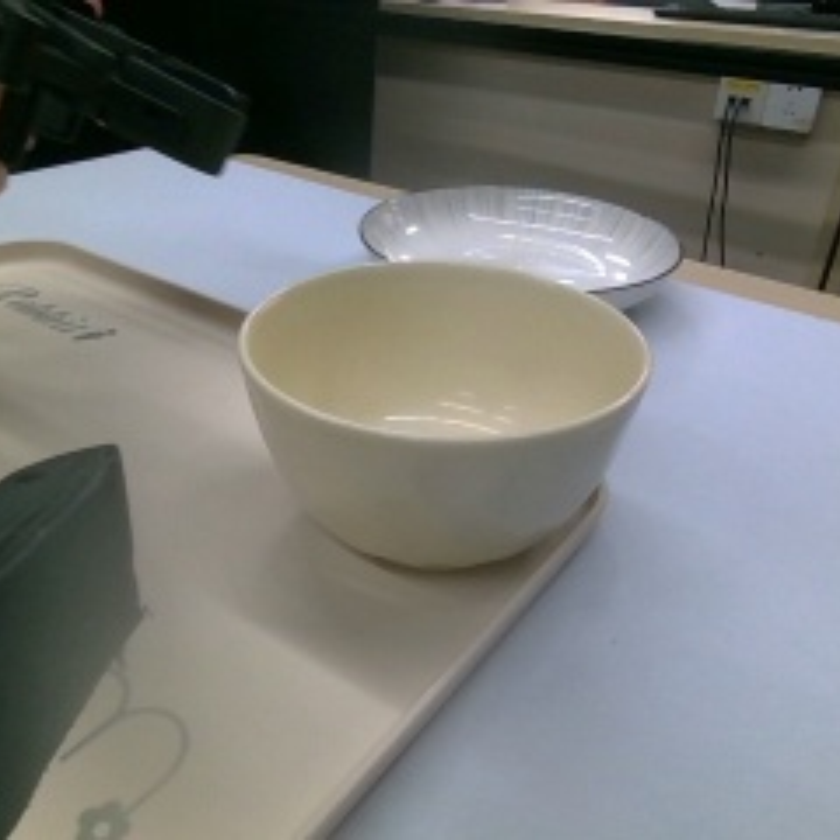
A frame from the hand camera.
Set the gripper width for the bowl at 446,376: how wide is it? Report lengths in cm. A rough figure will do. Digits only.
10
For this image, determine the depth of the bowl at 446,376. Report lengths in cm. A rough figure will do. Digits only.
30
